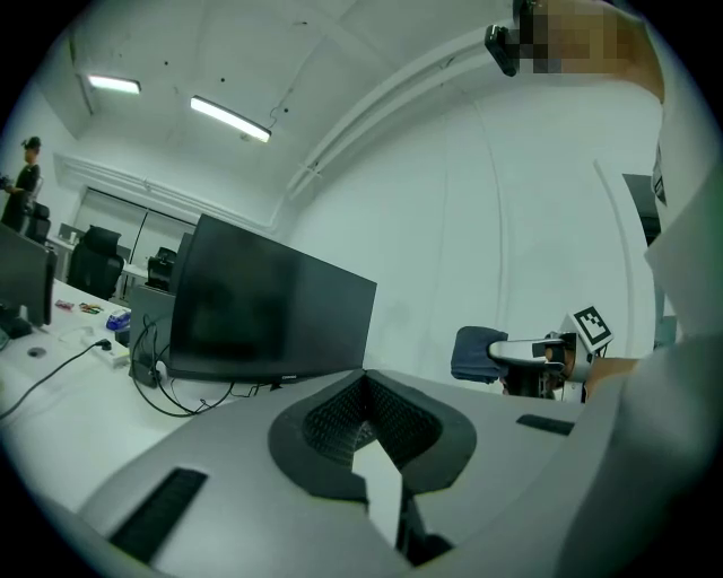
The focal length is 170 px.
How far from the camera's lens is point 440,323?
0.71 metres

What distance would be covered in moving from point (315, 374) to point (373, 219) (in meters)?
1.17

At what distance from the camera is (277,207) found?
8.900 ft

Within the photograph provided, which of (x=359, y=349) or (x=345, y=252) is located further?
(x=345, y=252)

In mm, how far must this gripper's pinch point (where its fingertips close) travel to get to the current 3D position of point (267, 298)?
378

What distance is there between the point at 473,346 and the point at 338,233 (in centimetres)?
165.0

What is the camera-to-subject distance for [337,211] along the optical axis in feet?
6.13

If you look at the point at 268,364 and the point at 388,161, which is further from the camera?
the point at 388,161

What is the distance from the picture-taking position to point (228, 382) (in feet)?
1.06

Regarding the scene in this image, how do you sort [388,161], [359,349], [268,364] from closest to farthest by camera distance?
[268,364] < [359,349] < [388,161]

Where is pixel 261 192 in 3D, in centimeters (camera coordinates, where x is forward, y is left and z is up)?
(257.8, 182.7, 172.8)

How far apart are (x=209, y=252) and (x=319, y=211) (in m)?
2.32

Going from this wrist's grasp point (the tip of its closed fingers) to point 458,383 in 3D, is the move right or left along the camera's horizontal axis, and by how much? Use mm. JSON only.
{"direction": "right", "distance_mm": 366}

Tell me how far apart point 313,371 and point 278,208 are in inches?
122.84

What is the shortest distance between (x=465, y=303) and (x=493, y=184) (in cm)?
61.6

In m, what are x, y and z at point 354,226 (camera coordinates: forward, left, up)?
(1.491, 0.077, 0.559)

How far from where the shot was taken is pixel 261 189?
256.3 cm

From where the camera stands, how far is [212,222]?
292 millimetres

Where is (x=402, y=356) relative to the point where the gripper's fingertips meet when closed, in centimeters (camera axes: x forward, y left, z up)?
(68.6, -19.0, -28.5)

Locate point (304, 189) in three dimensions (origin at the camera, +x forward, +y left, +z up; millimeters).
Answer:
(2753, 1057, 1799)

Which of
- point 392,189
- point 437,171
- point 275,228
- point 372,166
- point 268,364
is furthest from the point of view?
point 275,228

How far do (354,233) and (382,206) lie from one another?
341mm

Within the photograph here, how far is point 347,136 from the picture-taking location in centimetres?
152.4

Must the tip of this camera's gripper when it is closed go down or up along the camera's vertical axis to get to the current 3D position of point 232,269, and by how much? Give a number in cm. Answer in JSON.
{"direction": "up", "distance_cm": 9.6}

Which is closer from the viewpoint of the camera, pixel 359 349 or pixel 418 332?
pixel 359 349

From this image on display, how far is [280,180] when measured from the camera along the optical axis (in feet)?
8.77

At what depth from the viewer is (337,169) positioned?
7.897 ft
